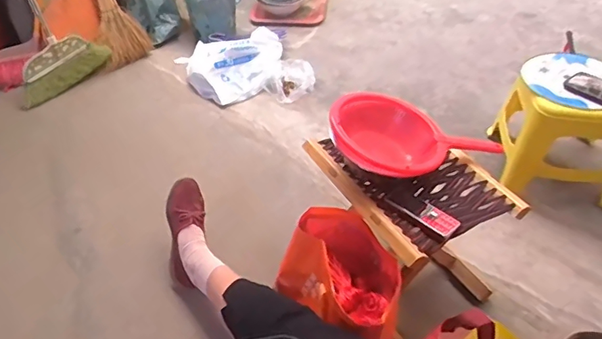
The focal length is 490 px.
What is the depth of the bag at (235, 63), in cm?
178.6
